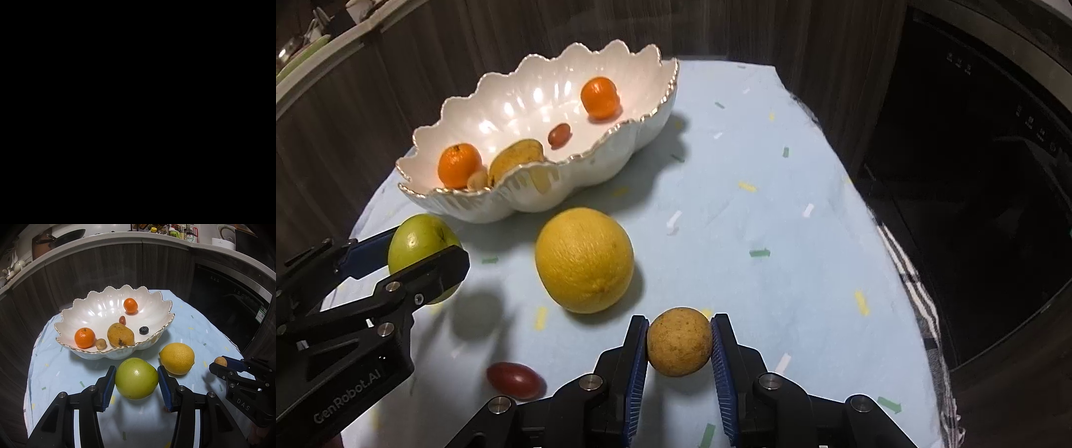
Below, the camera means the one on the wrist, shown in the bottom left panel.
Euclidean distance the small tan fruit near (101,343) to the blueberry near (143,330) - 98 mm
the yellow-brown mango near (120,336) depth estimate - 195 mm
nearest to cam (pixel (201,326)|the large lemon near (176,357)) - The large lemon near (176,357)
pixel (160,281) depth from viewpoint - 644 mm
the blueberry near (143,330) camera depth - 241 mm
depth of the small tan fruit near (101,343) - 207 mm
the small red fruit near (122,319) distance from lens - 266 mm
the green apple near (136,377) depth value - 95 mm
